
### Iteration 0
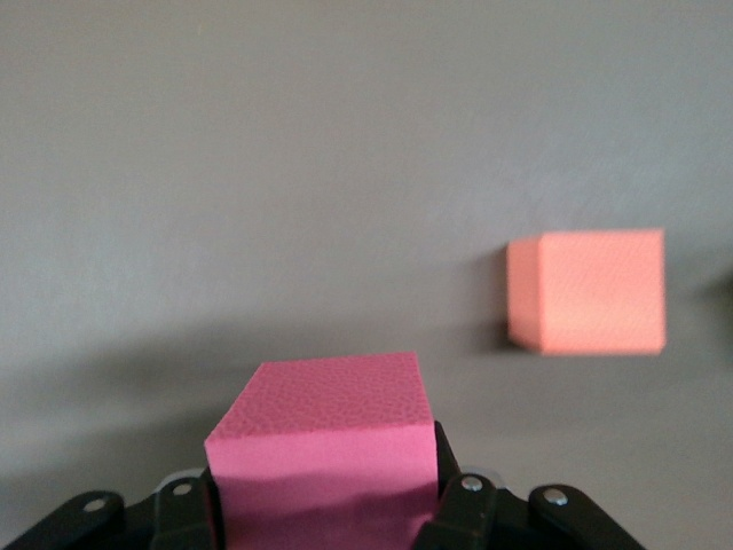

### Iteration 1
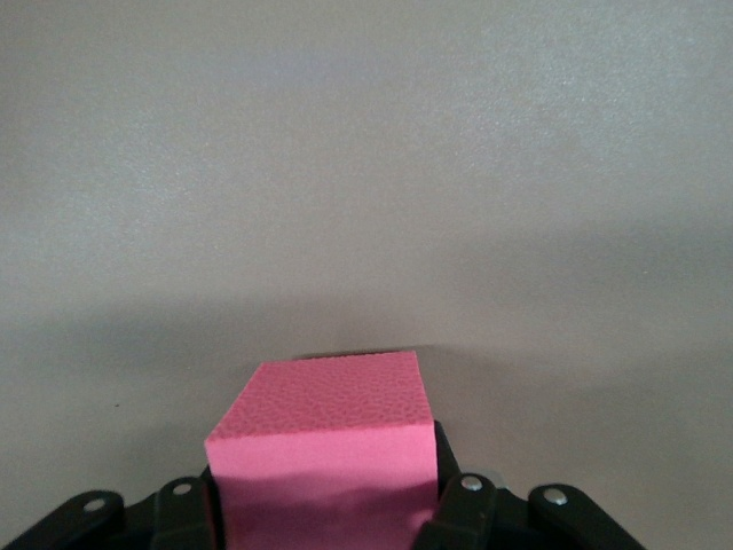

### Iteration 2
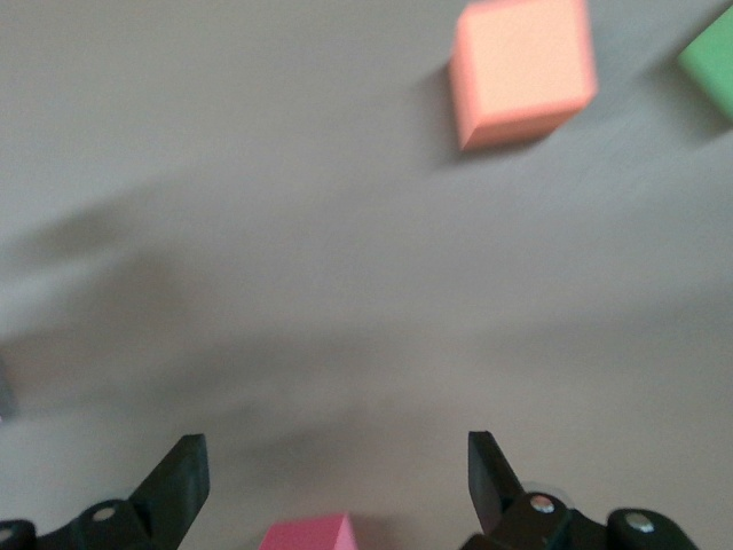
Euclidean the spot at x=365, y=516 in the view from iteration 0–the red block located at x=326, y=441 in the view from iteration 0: 2.3 cm.
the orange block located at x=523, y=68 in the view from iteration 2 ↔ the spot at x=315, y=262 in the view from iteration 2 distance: 17.3 cm.
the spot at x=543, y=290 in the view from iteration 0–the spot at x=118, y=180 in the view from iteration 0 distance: 27.5 cm.
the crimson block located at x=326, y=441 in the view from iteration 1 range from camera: 10.8 cm.
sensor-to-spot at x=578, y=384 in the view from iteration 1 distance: 17.8 cm.
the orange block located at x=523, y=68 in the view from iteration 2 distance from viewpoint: 22.5 cm.
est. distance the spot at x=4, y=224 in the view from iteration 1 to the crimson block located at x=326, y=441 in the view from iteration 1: 16.7 cm.
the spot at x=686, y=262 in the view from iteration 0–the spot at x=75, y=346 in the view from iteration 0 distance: 40.2 cm.
